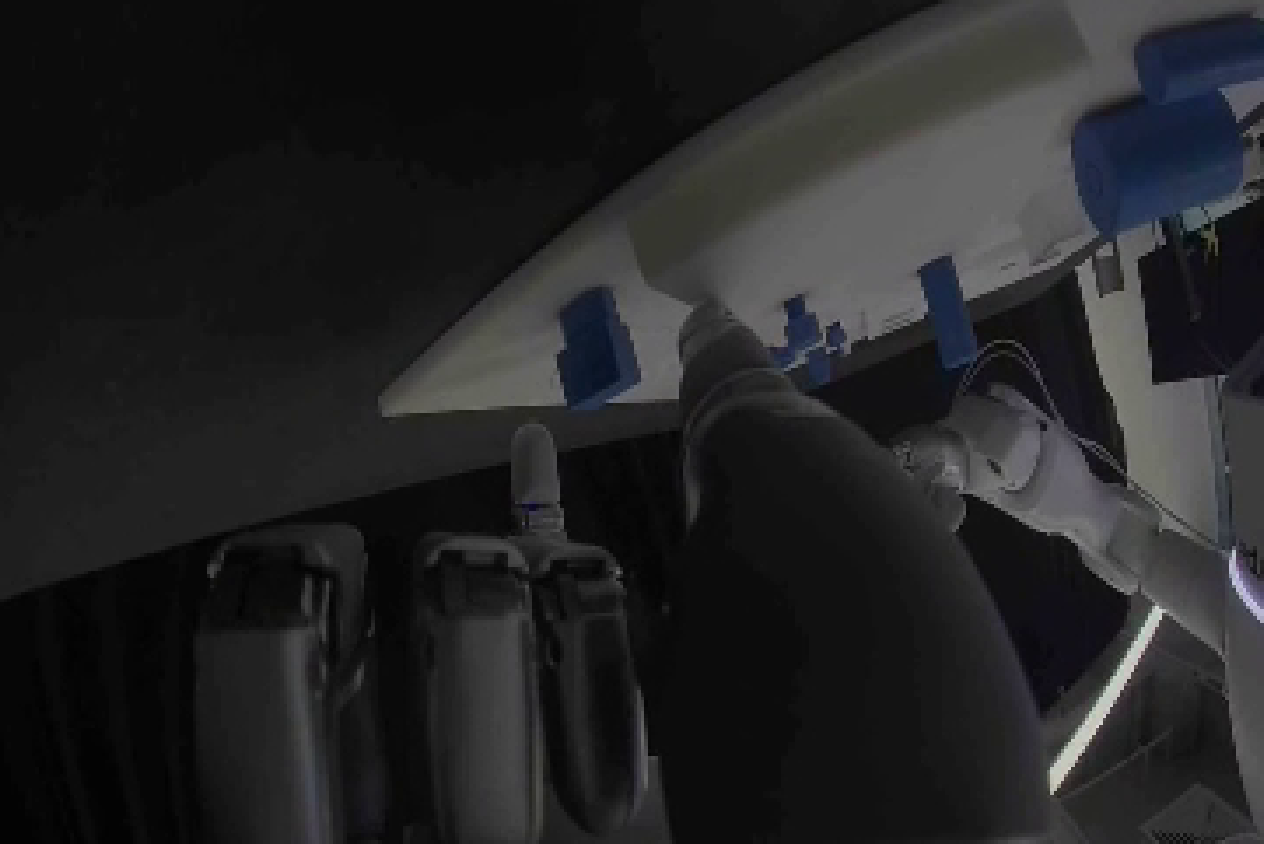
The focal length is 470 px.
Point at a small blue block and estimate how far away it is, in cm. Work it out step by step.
Pixel: (600, 362)
Edges: (558, 358), (628, 338)
Size in the image = √((628 − 558)² + (358 − 338)²) = 73 px
Physical size ≈ 2.2 cm
Distance = focal length × physical size / size in the image = 470 × 2.2 / 73 = 14.2 cm
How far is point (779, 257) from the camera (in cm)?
11.6
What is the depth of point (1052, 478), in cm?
42.6
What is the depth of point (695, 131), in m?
0.092
